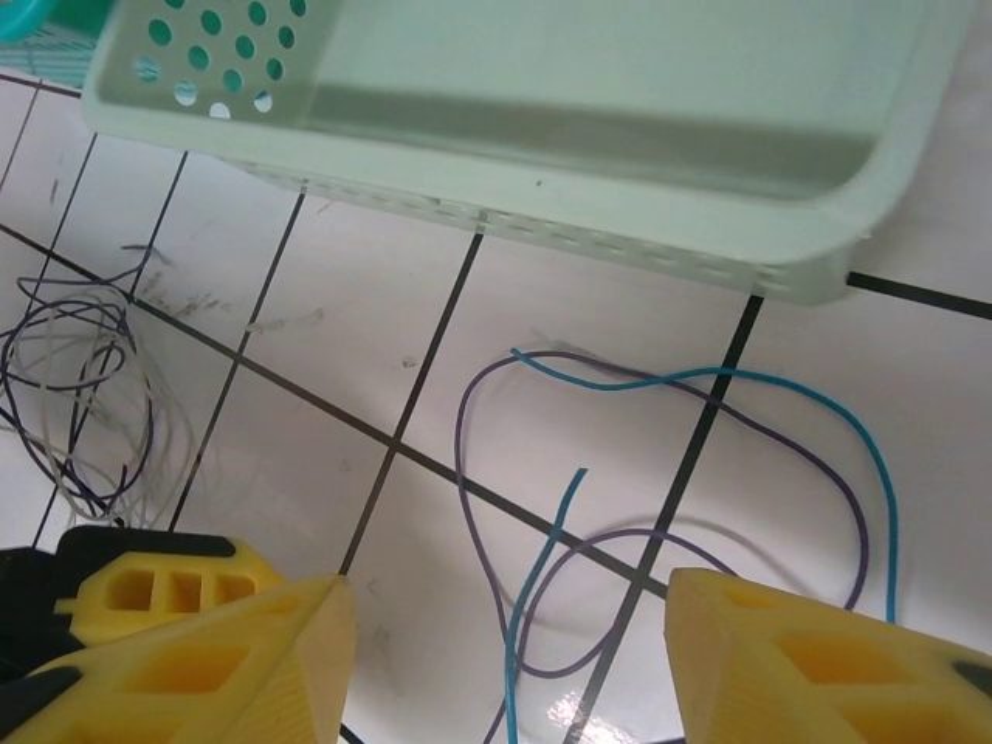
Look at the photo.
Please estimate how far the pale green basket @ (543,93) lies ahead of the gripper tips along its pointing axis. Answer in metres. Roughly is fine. 0.18
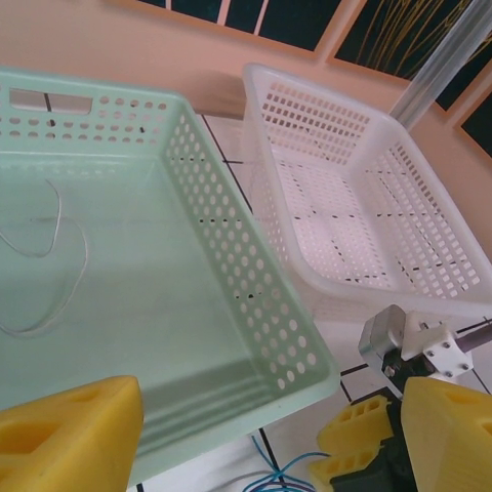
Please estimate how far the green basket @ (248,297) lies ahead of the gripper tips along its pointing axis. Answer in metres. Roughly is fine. 0.23
